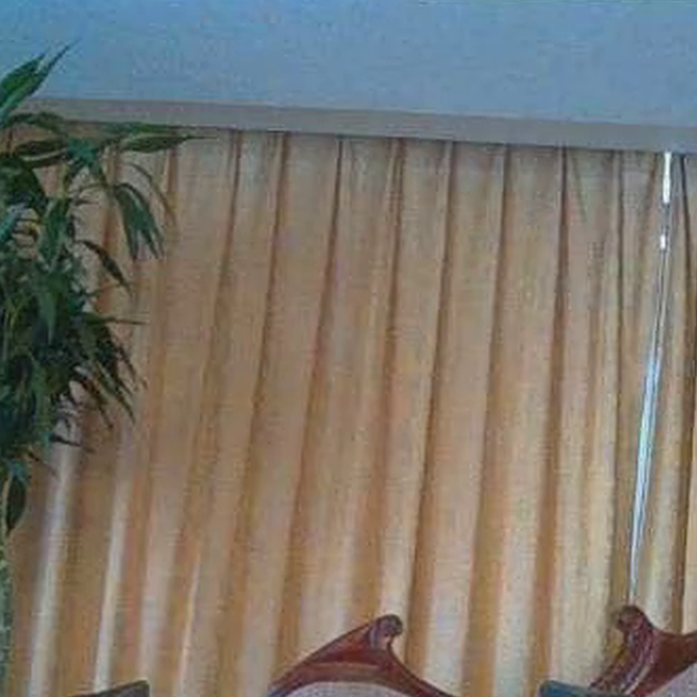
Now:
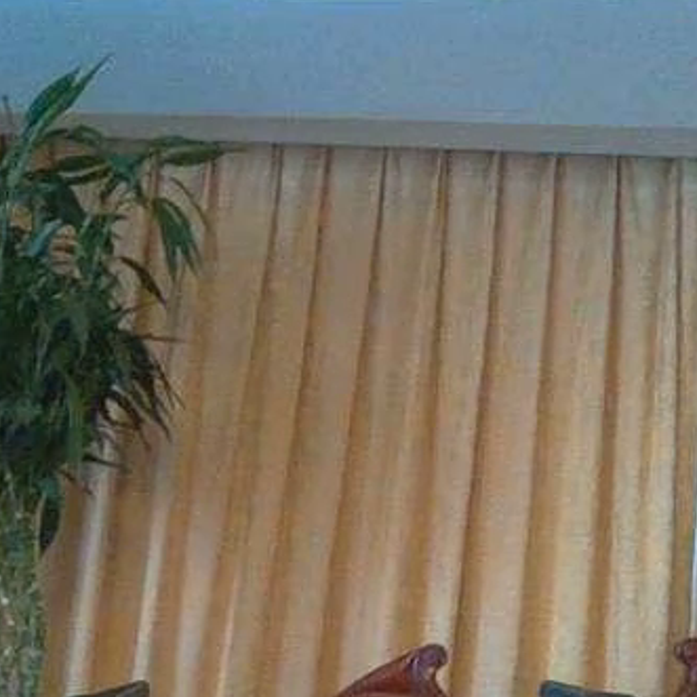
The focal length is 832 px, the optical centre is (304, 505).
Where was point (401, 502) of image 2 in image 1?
[357, 480]
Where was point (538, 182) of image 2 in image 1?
[487, 171]
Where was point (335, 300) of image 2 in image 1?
[293, 284]
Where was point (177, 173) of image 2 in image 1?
[138, 159]
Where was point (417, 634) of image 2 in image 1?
[374, 606]
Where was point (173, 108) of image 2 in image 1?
[133, 94]
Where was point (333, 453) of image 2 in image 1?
[292, 434]
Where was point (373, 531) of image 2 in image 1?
[331, 509]
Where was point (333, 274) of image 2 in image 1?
[291, 259]
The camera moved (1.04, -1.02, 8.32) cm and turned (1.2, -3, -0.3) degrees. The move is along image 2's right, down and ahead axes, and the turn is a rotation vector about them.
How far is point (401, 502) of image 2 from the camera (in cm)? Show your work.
Match in image 1: (357, 480)
Lens distortion: small
With the camera's turn undone = (357, 480) rotated by (-1.2, 3, 0.3) degrees = (401, 498)
Parallax in y = 498 - 502 = -4 px, too small to triangulate
Depth ≈ 238.6 cm
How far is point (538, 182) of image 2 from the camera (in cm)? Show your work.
Match in image 1: (487, 171)
Lens distortion: small
With the camera's turn undone = (487, 171) rotated by (-1.2, 3, 0.3) degrees = (533, 188)
Parallax in y = 188 - 182 = 6 px, too small to triangulate
Depth ≈ 243.4 cm
